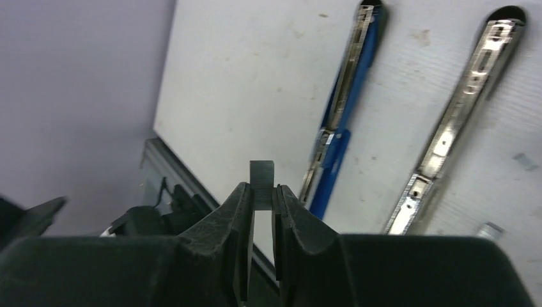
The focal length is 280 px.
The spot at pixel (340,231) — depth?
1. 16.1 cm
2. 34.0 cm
2
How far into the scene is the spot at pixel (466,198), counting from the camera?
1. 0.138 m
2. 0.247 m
2
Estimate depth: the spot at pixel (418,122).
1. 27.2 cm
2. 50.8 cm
1
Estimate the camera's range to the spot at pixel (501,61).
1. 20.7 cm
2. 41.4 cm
1
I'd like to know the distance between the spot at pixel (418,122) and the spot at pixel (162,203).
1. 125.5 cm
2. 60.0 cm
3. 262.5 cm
2
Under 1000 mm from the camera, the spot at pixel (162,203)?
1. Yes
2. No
1
